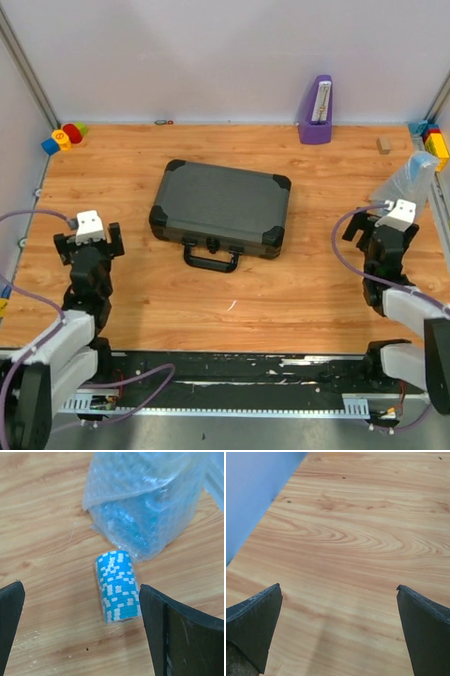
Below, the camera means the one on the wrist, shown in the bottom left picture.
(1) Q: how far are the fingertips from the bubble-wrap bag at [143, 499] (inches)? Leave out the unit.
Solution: 3.8
